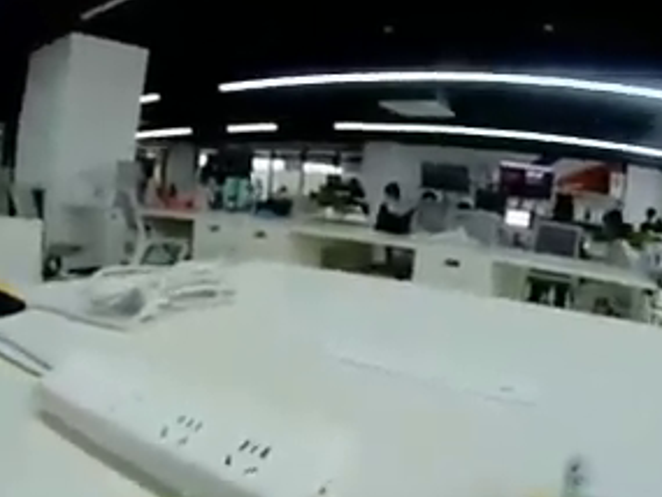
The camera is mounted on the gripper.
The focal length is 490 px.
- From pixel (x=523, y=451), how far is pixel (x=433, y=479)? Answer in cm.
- about 8 cm
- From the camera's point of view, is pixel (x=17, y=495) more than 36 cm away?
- no
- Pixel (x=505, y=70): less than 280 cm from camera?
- no
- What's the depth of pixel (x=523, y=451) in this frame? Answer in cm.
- about 30 cm
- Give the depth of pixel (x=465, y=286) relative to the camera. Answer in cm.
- about 236 cm
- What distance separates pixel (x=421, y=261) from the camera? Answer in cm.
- about 244 cm
